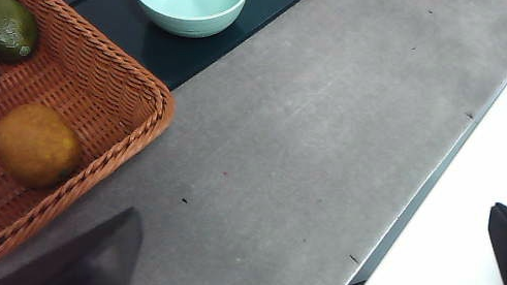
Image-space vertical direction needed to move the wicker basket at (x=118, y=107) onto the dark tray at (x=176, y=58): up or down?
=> Up
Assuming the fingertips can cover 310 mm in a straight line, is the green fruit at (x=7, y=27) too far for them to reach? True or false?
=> True
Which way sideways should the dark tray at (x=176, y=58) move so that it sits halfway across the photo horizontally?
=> Right
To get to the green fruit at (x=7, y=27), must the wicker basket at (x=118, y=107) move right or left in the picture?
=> Left
